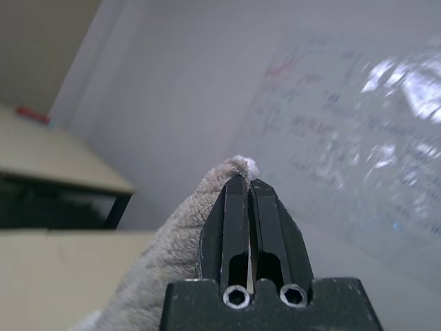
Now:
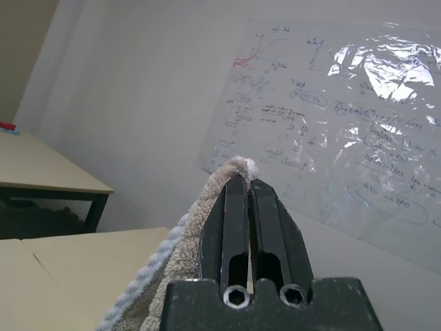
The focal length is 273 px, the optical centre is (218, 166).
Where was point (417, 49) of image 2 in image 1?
out of view
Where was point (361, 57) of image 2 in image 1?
[400, 75]
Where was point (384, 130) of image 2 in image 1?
[420, 153]
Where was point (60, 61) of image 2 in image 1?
[96, 61]
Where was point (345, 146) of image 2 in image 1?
[377, 165]
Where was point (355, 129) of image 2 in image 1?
[389, 149]
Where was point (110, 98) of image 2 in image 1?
[140, 99]
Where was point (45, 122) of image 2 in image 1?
[76, 118]
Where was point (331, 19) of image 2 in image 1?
[371, 34]
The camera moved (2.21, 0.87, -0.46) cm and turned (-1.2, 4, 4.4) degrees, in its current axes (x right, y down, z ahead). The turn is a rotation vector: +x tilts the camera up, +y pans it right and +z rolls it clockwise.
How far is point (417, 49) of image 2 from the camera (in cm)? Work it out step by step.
Match in image 1: out of view, so can't triangulate
Estimated depth ≈ 81.3 cm
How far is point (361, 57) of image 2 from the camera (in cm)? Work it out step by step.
Match in image 1: (400, 75)
Lens distortion: small
Without the rotation = (400, 75) rotated by (1.2, -4, -4.4) degrees = (368, 60)
Shift in x = 368 - 361 = 7 px, too small to triangulate
Estimated depth ≈ 88.7 cm
